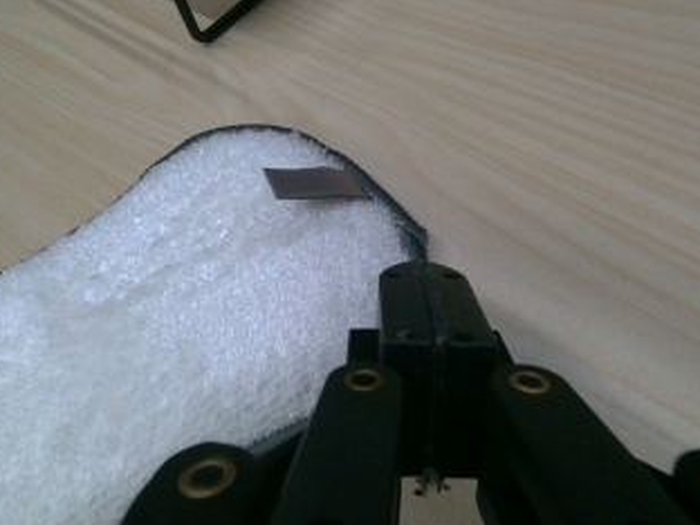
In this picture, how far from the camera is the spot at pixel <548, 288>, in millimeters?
~130 mm
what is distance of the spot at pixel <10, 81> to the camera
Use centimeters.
~19.8 cm
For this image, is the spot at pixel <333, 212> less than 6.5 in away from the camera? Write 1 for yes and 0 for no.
1
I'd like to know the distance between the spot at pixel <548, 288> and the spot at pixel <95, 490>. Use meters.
~0.119 m
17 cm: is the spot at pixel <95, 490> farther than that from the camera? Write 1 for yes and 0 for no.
0
